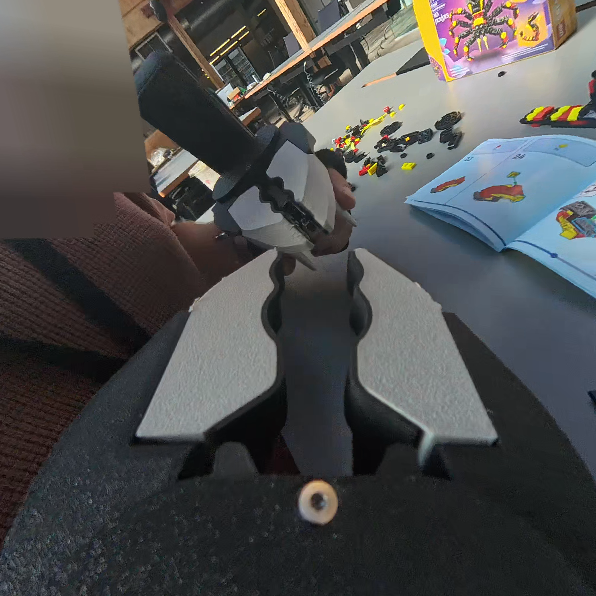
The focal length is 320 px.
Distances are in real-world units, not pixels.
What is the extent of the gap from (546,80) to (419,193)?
185 millimetres

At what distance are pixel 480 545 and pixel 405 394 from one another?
0.03 m

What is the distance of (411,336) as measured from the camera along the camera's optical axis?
8.4cm

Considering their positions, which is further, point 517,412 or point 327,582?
point 517,412

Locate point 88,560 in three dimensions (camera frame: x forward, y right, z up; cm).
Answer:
(4.8, -2.8, -3.5)

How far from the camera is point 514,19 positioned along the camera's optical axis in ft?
1.12

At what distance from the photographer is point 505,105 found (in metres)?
0.33

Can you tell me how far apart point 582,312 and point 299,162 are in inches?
6.89

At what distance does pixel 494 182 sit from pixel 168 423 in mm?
272

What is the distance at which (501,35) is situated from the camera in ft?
1.20

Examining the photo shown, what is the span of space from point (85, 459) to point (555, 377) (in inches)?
7.43

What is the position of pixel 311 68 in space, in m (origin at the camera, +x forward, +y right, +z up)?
(3.497, 0.163, 2.616)

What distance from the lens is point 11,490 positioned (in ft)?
0.49

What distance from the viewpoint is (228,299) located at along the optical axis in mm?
99

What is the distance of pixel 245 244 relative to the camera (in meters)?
0.36

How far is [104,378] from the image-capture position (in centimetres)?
19.8

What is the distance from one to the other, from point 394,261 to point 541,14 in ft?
1.11

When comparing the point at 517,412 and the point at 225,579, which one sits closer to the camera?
the point at 225,579

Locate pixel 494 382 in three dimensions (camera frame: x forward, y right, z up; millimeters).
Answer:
(72, 45, -19)

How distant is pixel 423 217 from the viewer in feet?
0.97
